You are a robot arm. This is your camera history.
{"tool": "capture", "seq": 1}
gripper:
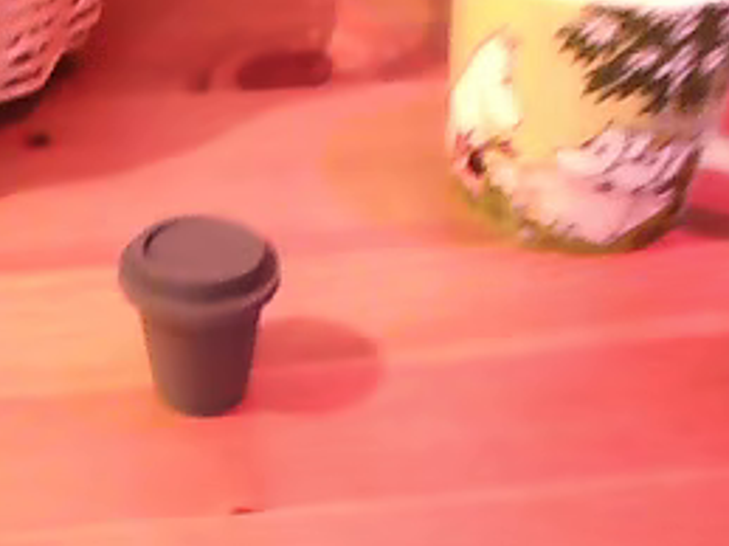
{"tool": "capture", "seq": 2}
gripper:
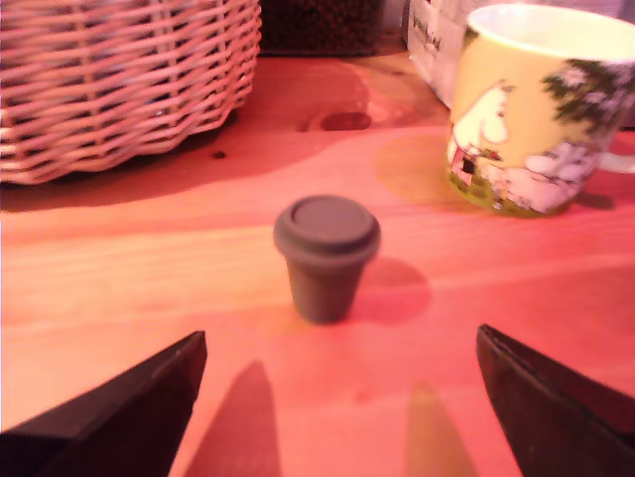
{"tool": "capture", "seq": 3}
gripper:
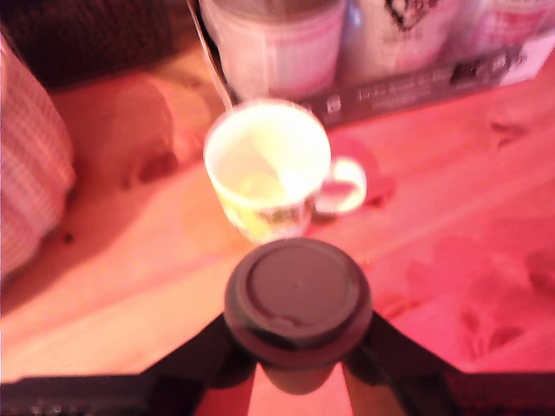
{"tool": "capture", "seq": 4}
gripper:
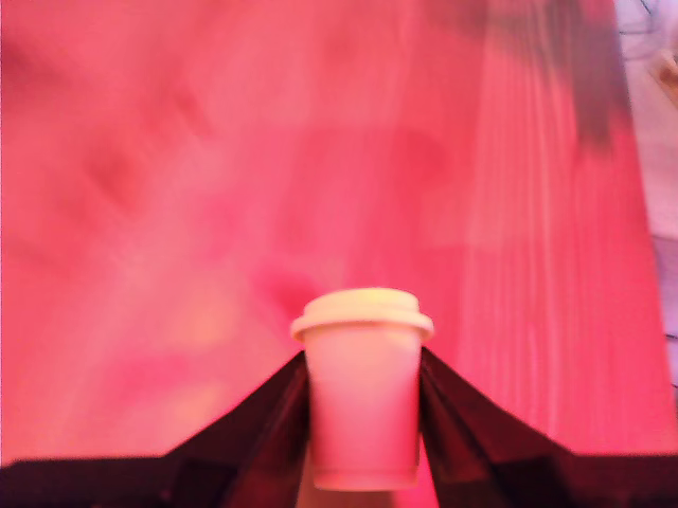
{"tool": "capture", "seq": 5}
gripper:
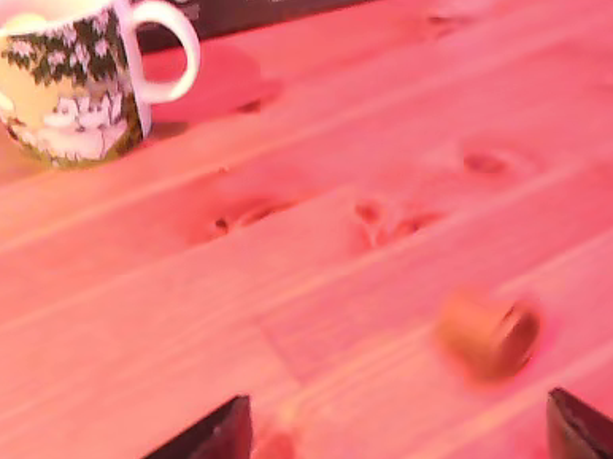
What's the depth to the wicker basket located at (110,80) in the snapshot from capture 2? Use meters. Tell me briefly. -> 0.191 m or so.
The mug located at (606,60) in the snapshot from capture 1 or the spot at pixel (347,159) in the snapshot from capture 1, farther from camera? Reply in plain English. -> Farther: the spot at pixel (347,159) in the snapshot from capture 1
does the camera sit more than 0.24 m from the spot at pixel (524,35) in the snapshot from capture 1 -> Yes.
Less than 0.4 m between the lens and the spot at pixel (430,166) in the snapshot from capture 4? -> Yes.
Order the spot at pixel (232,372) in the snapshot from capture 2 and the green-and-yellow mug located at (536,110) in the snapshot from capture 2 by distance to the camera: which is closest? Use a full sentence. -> It looks like the spot at pixel (232,372) in the snapshot from capture 2 is nearer.
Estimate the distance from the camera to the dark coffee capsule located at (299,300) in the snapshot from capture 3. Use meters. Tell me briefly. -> The depth is 0.089 m.
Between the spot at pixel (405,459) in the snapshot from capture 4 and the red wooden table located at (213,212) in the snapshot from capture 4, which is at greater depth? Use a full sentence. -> The red wooden table located at (213,212) in the snapshot from capture 4 is further away.
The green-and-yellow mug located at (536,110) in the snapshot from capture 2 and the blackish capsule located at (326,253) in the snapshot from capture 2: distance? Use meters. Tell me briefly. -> Close to 0.117 m.
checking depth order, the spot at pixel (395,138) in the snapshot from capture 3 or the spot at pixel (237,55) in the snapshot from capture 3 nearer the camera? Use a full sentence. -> The nearer one is the spot at pixel (237,55) in the snapshot from capture 3.
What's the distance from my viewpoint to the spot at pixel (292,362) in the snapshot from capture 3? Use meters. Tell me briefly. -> That's 0.082 m.
